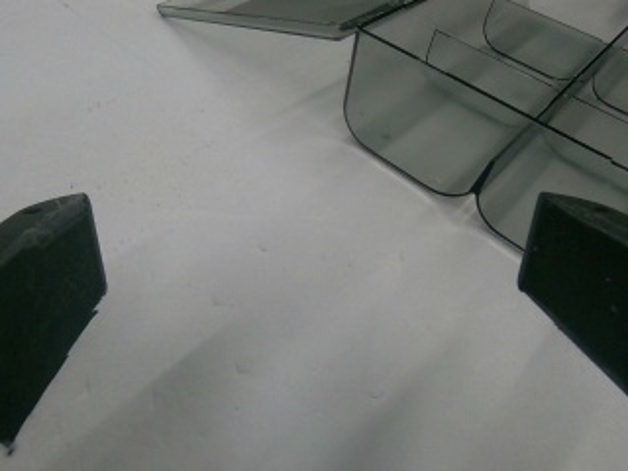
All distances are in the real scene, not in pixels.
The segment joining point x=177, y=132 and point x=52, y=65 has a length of 7cm.
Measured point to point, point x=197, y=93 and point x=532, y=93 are 16cm apart.
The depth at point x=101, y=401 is 10cm.
